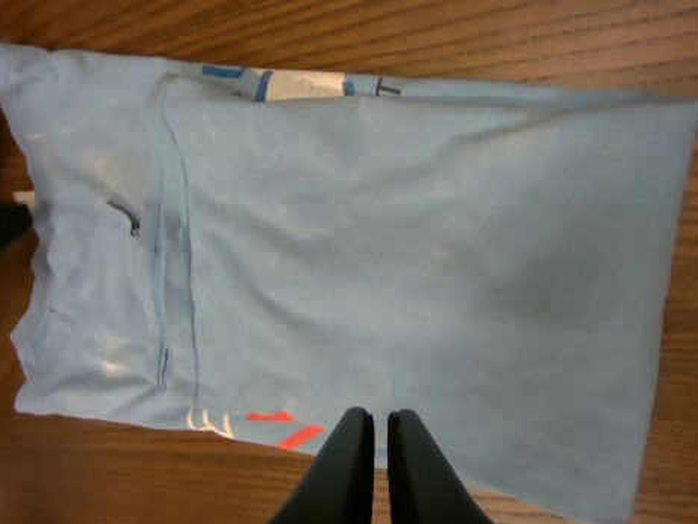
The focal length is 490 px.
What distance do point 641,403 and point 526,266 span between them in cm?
8.5

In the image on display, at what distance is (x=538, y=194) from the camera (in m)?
0.22

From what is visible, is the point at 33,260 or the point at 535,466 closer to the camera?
the point at 535,466

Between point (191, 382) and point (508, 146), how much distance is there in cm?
25.3

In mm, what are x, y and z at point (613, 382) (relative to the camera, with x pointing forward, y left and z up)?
(222, -125, -57)

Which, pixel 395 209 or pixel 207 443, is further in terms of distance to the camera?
pixel 207 443

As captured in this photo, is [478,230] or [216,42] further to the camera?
[216,42]

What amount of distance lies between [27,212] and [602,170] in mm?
337

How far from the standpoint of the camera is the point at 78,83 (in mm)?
324

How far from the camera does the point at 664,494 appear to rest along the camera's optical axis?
22.8cm

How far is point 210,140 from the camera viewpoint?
0.28 m

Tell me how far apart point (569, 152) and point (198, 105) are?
19.9 centimetres

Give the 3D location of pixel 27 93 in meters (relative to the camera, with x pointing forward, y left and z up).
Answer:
(0.334, 0.214, 0.112)

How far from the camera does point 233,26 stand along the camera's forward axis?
0.916ft

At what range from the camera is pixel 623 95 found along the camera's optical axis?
20.7cm

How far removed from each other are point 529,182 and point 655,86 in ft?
0.22

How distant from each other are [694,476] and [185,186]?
31.1 centimetres

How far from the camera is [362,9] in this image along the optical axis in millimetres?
248

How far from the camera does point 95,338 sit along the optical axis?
35.7cm

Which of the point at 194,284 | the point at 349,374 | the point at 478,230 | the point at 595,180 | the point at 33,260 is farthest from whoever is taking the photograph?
the point at 33,260

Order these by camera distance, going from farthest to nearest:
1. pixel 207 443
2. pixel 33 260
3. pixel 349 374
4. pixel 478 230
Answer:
1. pixel 33 260
2. pixel 207 443
3. pixel 349 374
4. pixel 478 230

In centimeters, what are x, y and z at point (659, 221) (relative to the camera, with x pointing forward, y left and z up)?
(20.4, -13.6, 1.8)

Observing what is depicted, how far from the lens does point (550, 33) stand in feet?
0.70
